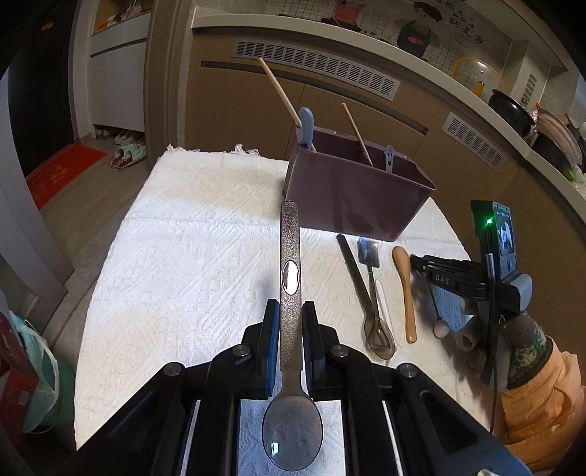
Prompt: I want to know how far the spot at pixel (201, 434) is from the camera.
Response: 39 millimetres

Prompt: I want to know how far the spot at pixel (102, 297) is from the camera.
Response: 162 millimetres

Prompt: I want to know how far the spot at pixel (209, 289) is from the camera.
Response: 205 millimetres

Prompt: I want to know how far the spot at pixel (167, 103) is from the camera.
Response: 662 millimetres

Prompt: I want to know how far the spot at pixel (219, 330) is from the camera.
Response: 182 millimetres

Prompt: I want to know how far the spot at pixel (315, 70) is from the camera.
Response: 571 millimetres

